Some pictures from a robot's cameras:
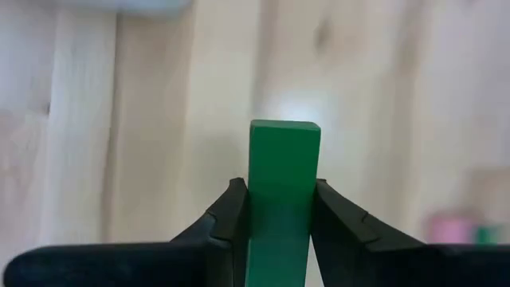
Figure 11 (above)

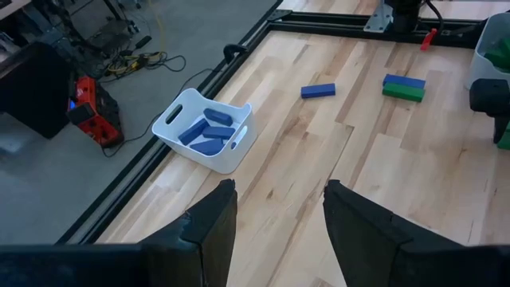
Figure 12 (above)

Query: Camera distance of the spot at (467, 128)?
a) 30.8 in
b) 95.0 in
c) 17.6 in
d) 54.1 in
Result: c
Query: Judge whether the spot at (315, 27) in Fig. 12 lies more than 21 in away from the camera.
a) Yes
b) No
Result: a
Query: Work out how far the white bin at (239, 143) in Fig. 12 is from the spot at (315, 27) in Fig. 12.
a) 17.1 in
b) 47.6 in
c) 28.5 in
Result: a
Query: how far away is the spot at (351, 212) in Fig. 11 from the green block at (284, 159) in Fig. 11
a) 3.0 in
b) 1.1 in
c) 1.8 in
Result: b
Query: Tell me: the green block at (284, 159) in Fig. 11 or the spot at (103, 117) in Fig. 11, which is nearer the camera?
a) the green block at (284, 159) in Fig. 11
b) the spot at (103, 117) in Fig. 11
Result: a
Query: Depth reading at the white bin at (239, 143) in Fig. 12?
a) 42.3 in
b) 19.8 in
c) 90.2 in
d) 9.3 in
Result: b
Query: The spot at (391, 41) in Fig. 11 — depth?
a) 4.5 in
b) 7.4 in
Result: b
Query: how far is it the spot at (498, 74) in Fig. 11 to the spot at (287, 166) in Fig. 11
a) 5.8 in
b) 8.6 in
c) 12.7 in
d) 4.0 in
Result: b
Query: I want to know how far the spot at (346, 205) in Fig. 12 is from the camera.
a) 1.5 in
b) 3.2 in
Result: b
